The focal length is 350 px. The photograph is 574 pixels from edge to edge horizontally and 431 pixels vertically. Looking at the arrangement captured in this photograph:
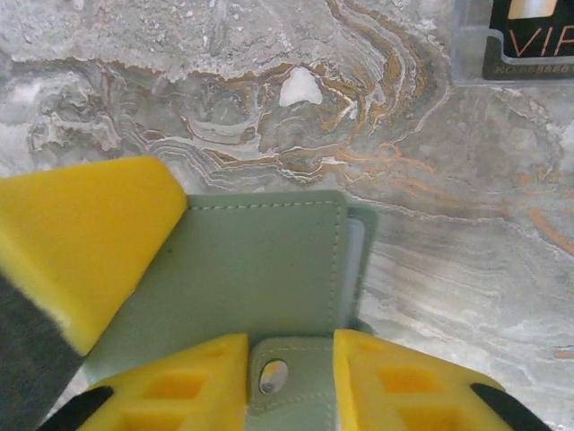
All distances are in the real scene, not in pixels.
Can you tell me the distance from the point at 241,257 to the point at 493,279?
0.096 m

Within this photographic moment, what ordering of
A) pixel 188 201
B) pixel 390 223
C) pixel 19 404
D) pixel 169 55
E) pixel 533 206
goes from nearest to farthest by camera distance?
1. pixel 19 404
2. pixel 188 201
3. pixel 533 206
4. pixel 390 223
5. pixel 169 55

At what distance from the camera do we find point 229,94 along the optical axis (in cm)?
17.8

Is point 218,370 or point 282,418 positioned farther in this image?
point 282,418

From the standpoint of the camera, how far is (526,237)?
123 millimetres

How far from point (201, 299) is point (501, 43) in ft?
0.390

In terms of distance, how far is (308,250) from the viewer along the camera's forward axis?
9.3cm

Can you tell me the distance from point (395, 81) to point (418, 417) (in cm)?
12.3

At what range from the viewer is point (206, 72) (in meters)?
0.184

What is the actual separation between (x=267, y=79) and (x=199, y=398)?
0.145m

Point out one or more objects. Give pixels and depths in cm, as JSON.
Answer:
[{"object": "pale green card holder", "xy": [260, 261], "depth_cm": 9.1}]

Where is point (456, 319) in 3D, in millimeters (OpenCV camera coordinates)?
(65, 40, 134)

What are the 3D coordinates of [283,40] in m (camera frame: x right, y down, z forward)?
(-0.002, -0.082, 0.163)

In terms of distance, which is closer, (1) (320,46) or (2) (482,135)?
(2) (482,135)

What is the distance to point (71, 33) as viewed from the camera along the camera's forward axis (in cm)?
23.5

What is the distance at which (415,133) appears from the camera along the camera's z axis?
139 millimetres

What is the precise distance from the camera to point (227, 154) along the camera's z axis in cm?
18.0

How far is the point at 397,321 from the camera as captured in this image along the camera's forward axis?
144 mm
